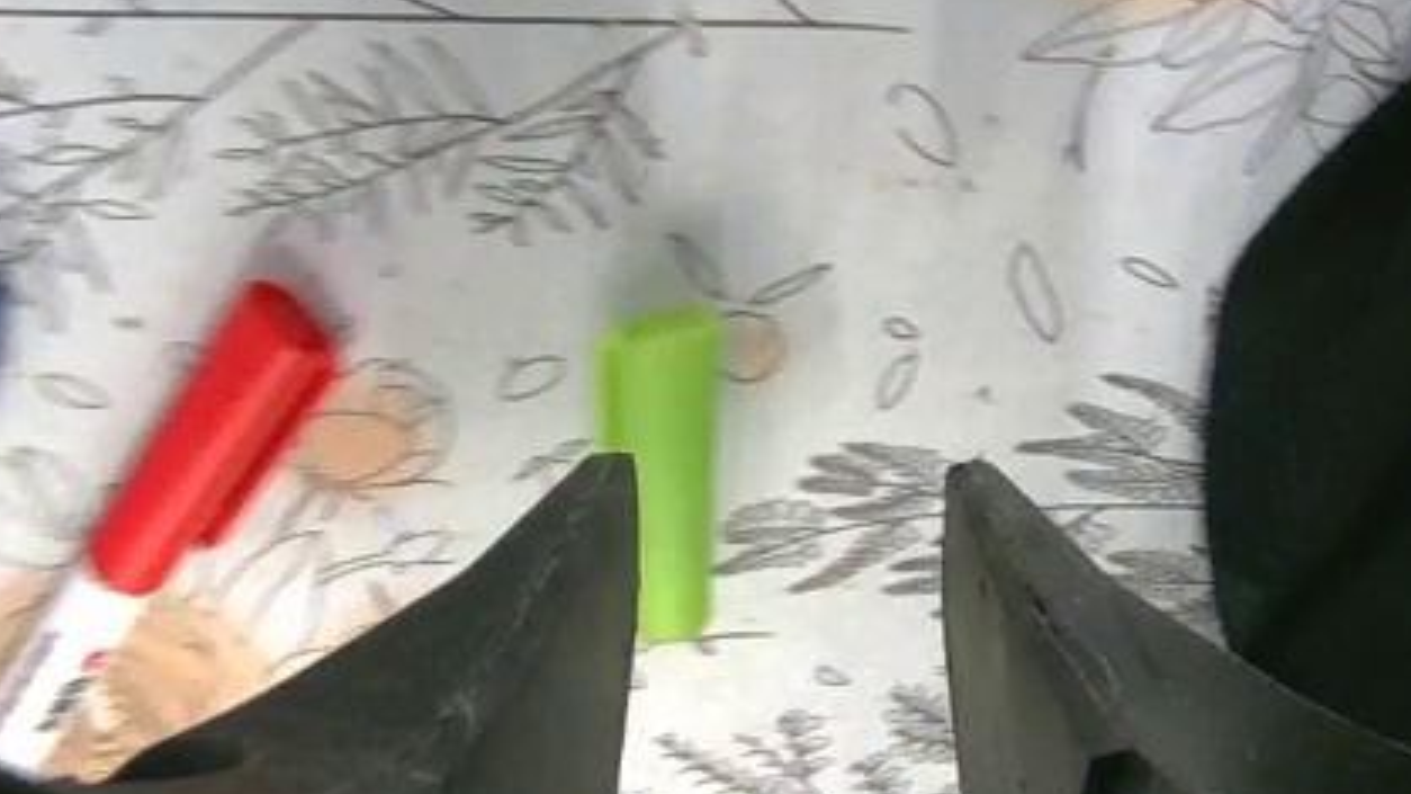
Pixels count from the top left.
Input: Which direction, left or right, would you tug the red cap at pixel (261, 376) to get it nearer the middle of the image?
Output: right
Input: Should a gripper that must stay clear of the lime-green pen cap at pixel (659, 353) avoid moving right from the red cap at pixel (261, 376), as seen by the camera?
Output: yes
